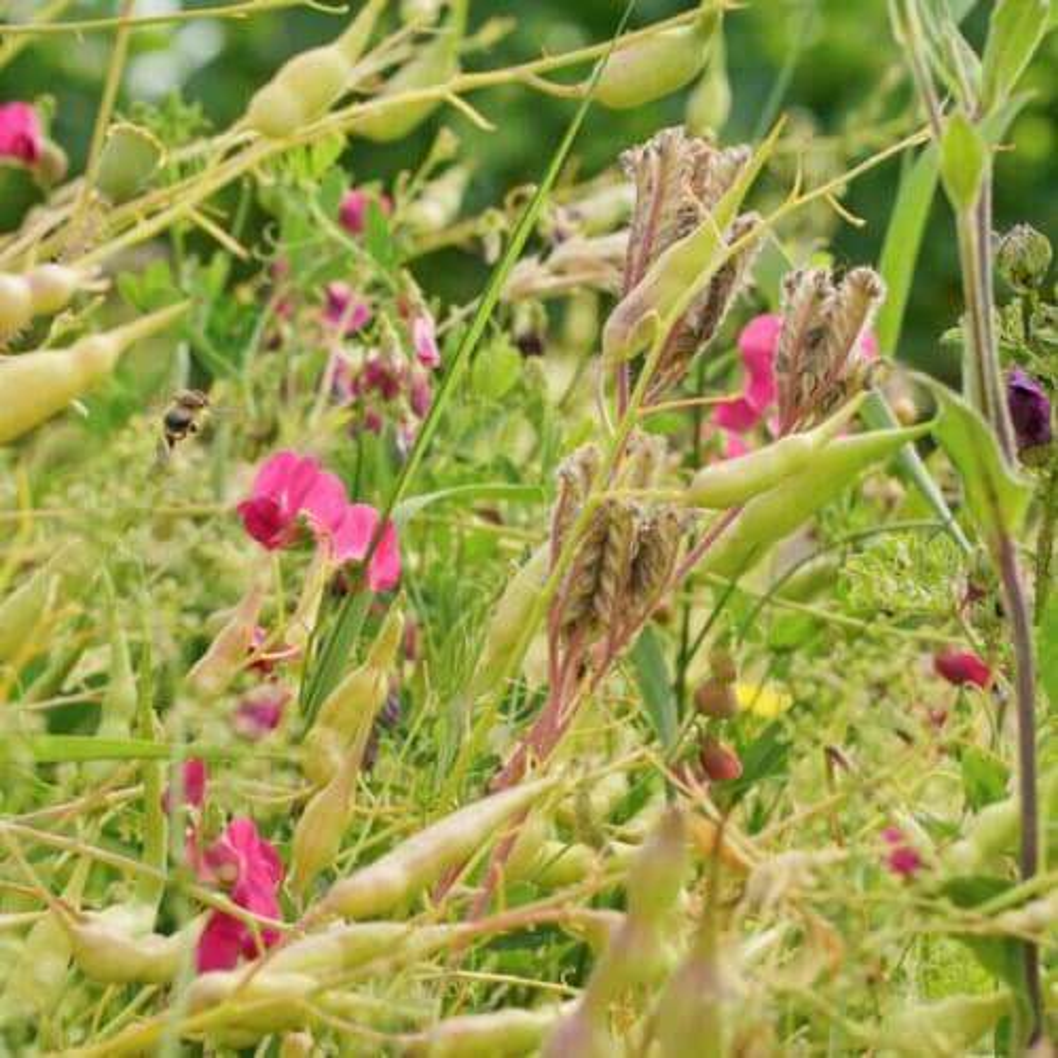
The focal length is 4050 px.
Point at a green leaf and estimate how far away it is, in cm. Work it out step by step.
Position in the image: (904, 244)
Endpoints: (883, 352), (929, 147)
Apparent span = sqrt((929 - 883)^2 + (352 - 147)^2) = 210 px
True span: about 4.6 cm
Distance = focal length * true span / apparent span = 4050 * 4.6 / 210 = 88.7 cm
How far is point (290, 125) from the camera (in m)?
0.77
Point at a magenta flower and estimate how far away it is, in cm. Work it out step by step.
Position in the image: (244, 889)
Endpoints: (227, 968), (250, 819)
Apparent span = sqrt((250 - 227)^2 + (968 - 819)^2) = 151 px
True span: about 2.7 cm
Distance = focal length * true span / apparent span = 4050 * 2.7 / 151 = 72.4 cm
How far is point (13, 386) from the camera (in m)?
0.70
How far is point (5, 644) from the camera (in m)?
0.75
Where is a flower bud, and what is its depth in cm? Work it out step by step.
Position in the image: (1029, 411)
Endpoints: (1018, 369), (1037, 447)
Apparent span = sqrt((1037 - 1018)^2 + (447 - 369)^2) = 80 px
True span: about 1.6 cm
Distance = focal length * true span / apparent span = 4050 * 1.6 / 80 = 81.0 cm
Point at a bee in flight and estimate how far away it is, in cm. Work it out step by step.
Position in the image: (183, 420)
Endpoints: (159, 458), (199, 390)
Apparent span = sqrt((199 - 159)^2 + (458 - 390)^2) = 79 px
True span: about 1.6 cm
Distance = focal length * true span / apparent span = 4050 * 1.6 / 79 = 82.0 cm
